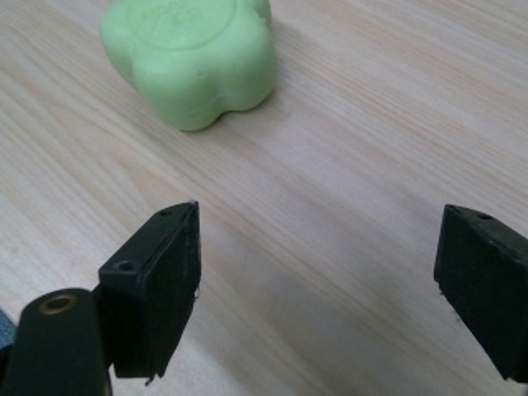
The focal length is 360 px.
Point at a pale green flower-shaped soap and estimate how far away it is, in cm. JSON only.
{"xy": [190, 47], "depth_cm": 11.9}
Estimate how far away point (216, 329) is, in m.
0.124
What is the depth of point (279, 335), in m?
0.122
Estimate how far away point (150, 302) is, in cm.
6.7
